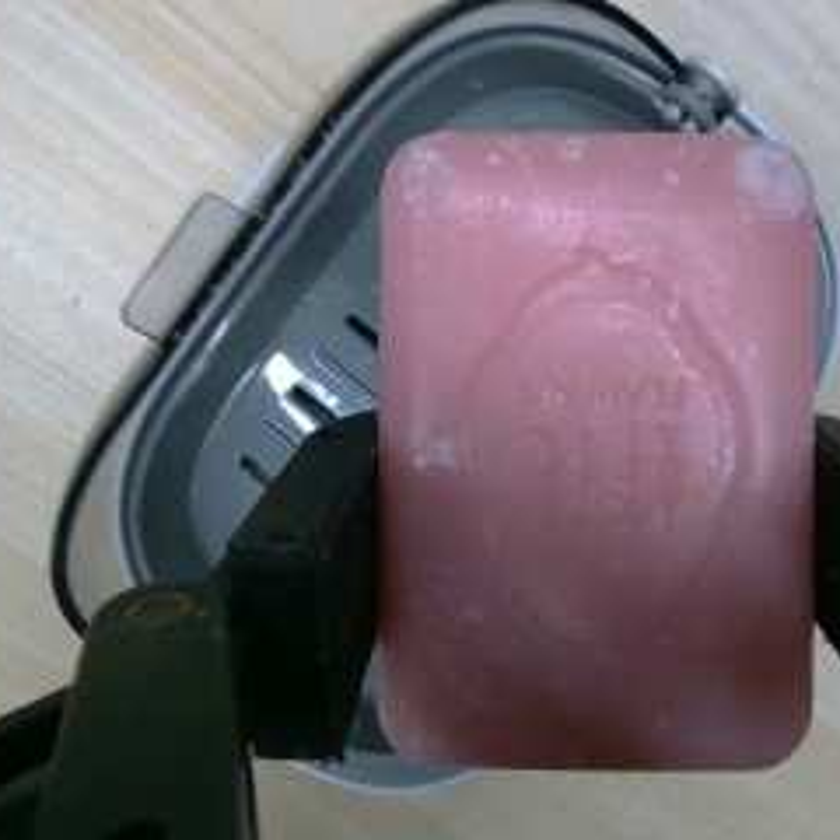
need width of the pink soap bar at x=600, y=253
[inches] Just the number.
1.9

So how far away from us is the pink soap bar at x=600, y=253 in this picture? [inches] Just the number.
3.2

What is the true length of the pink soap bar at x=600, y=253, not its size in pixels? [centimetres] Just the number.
6.9

